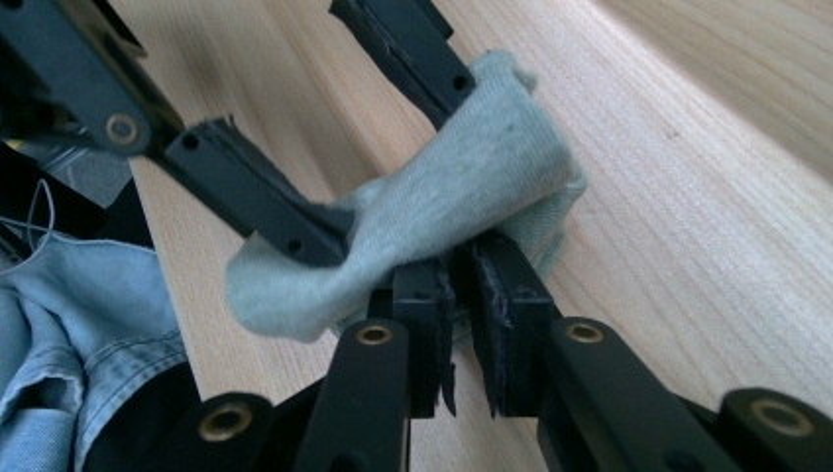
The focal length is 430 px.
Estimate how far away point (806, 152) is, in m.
0.105
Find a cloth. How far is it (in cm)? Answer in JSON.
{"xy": [494, 176], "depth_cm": 6.7}
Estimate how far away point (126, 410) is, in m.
0.194
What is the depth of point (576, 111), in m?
0.126
